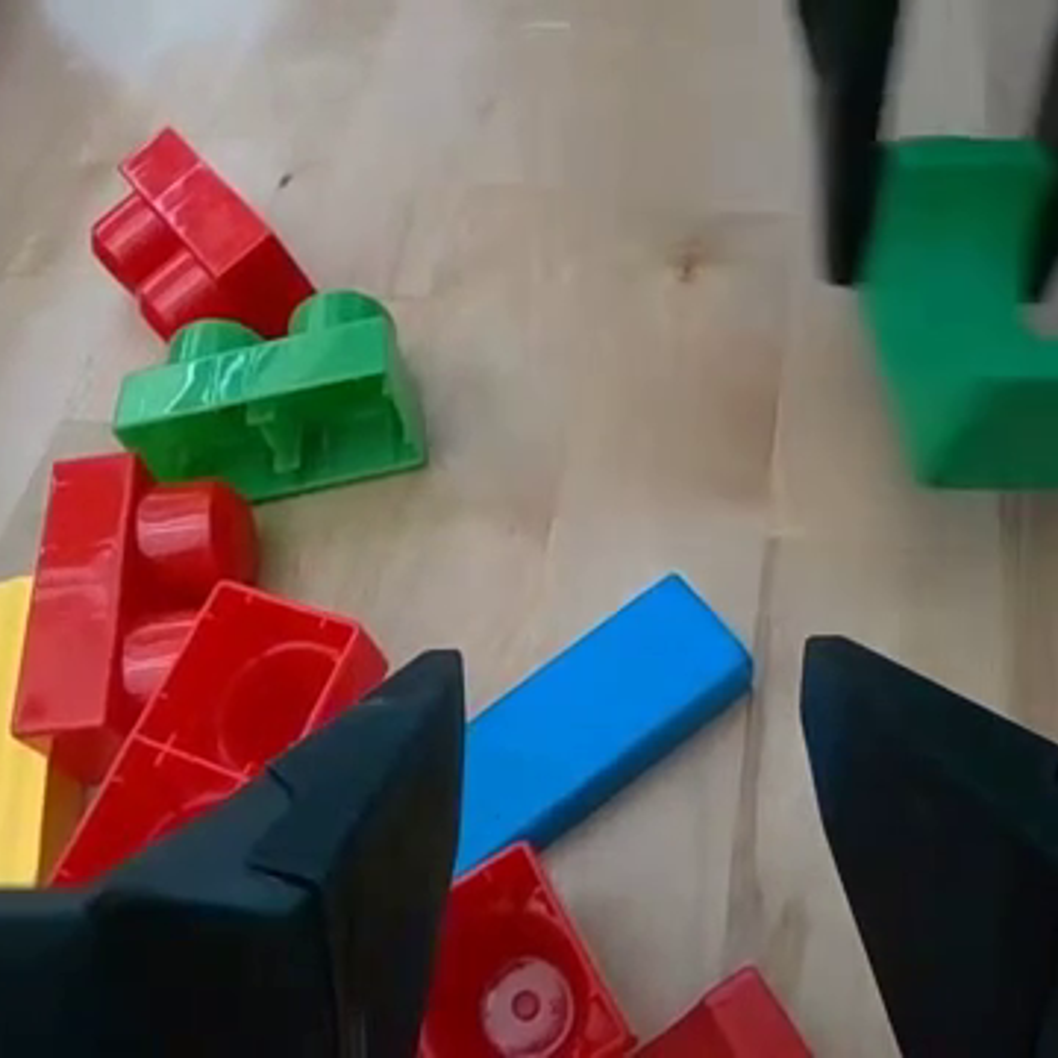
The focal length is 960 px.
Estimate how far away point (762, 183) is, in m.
0.25
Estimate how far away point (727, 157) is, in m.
0.26
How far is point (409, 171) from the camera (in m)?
0.28
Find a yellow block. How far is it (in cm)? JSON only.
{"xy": [10, 797], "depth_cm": 18.8}
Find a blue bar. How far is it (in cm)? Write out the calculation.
Position in the image: (650, 674)
Endpoints: (537, 675), (621, 788)
Apparent size = sqrt((621 - 537)^2 + (788 - 675)^2) = 141 px
Actual size ≈ 2.6 cm
Distance = focal length * actual size / apparent size = 960 * 2.6 / 141 = 17.7 cm
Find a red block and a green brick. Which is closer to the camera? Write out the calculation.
Red block: pixel (186, 248), depth ≈ 23.9 cm
Green brick: pixel (283, 415), depth ≈ 21.1 cm
Comparison: 21.1 < 23.9
Closer to the camera: green brick
